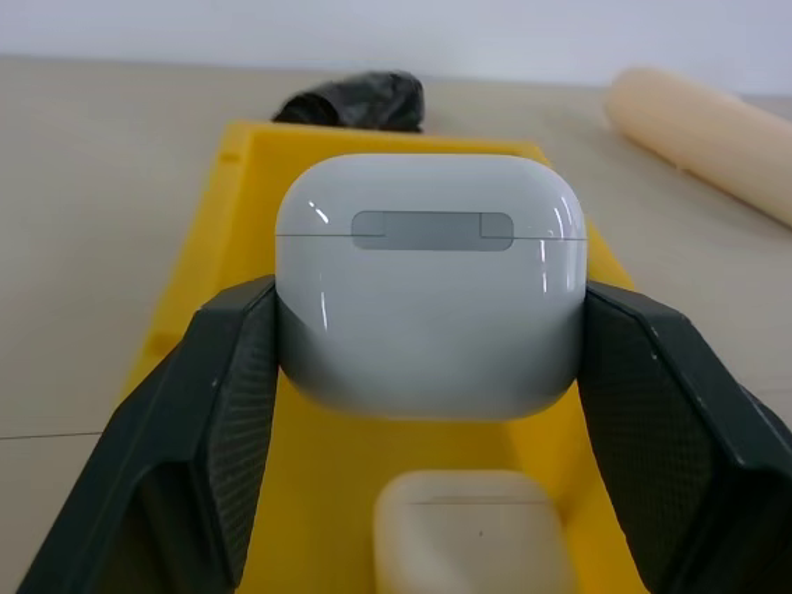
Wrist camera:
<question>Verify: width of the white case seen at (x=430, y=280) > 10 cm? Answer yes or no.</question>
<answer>No.</answer>
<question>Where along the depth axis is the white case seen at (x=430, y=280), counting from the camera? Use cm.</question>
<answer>The estimated depth of the white case seen at (x=430, y=280) from the camera is 8.5 cm.</answer>
